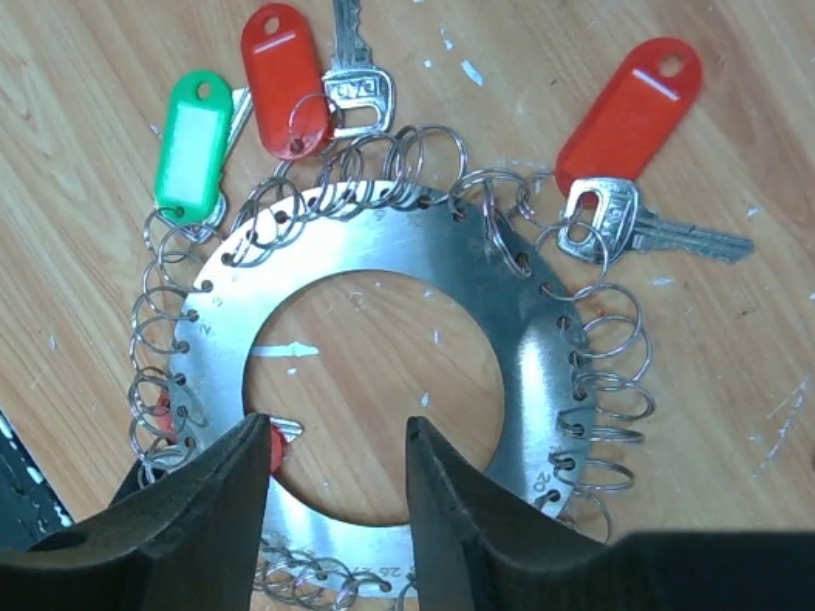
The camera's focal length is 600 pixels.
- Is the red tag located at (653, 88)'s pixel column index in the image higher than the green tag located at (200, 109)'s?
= yes
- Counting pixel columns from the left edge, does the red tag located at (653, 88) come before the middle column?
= no
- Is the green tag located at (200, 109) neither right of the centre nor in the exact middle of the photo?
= yes
